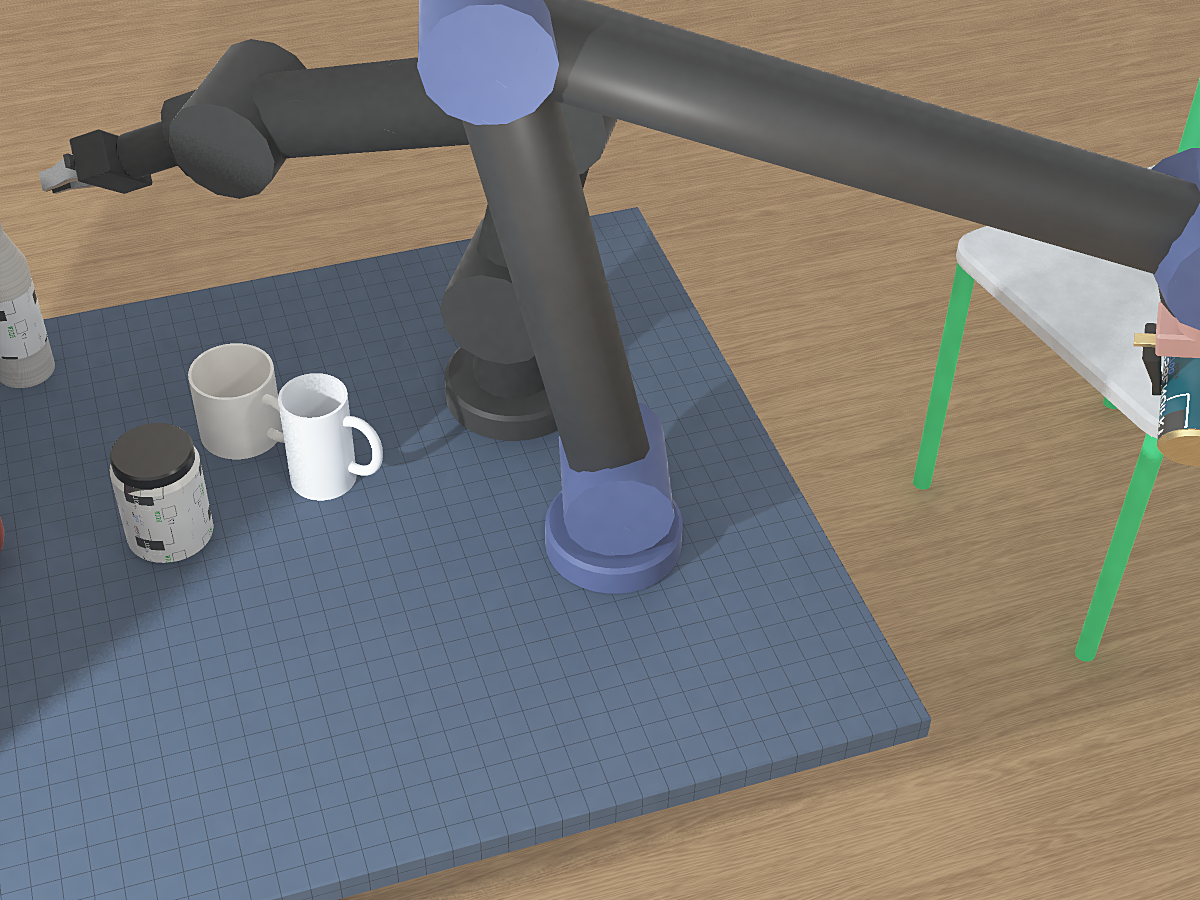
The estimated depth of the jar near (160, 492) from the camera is 1.59 m.
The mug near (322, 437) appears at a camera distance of 1.66 m.
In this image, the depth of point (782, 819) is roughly 2.24 m.
